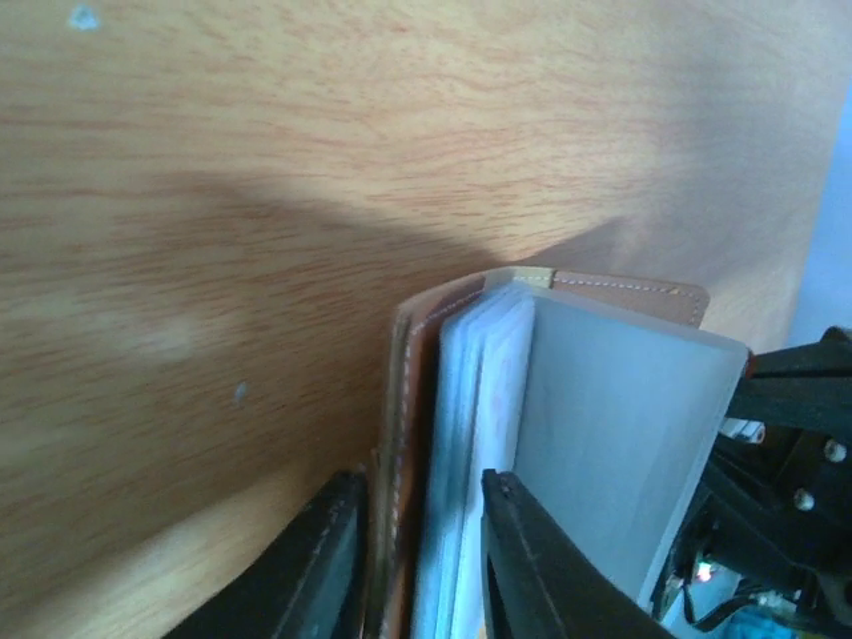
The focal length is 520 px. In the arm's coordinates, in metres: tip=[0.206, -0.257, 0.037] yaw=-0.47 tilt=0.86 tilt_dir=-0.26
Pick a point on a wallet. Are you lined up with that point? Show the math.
Wallet: at (629, 389)
Where the gripper would land, going straight down: (425, 500)
Error right in the picture: about 0.045 m
Error up in the picture: about 0.013 m
Picture right, in the arm's axes = (cos(yaw), sin(yaw)) = (cos(-0.47), sin(-0.47)) = (0.892, -0.453)
Picture up, in the arm's axes = (-sin(yaw), cos(yaw)) = (0.453, 0.892)
Move = error right * picture right + error up * picture up = 0.045 * (0.892, -0.453) + 0.013 * (0.453, 0.892) = (0.046, -0.009) m
Goal = tip + move = (0.206, -0.257) + (0.046, -0.009) = (0.252, -0.266) m
Length of the move = sqrt(0.046^2 + (-0.009)^2) = 0.047 m
Lined up (within 0.02 m)? 0.047 >= 0.02, so no
